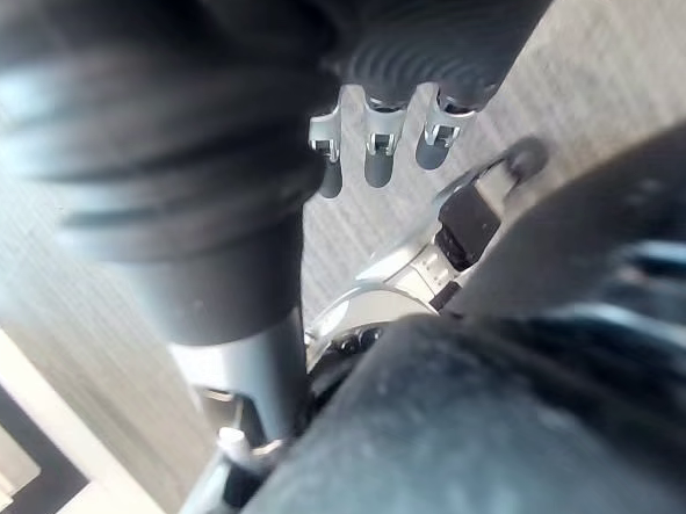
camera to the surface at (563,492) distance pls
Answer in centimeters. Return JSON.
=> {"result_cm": 3.6}
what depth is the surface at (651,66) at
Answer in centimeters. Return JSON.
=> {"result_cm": 45.7}
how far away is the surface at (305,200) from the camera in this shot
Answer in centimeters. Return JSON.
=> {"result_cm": 6.5}
